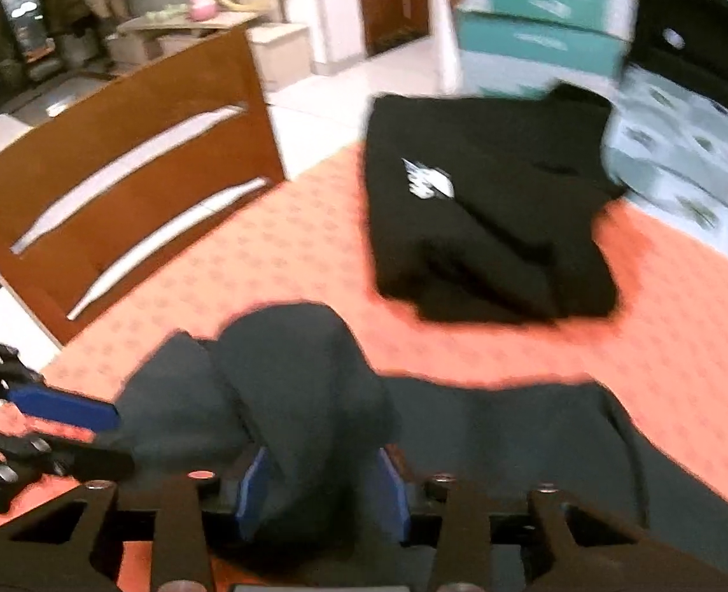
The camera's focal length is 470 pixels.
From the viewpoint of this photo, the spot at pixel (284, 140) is 2.13 meters away.
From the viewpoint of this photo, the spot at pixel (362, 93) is 2.47 meters away.
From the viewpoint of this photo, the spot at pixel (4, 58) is 3.20 meters away.
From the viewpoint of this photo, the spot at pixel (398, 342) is 0.32 meters away.
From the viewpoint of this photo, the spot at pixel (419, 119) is 0.42 meters away.
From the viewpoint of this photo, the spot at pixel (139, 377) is 0.28 meters away.
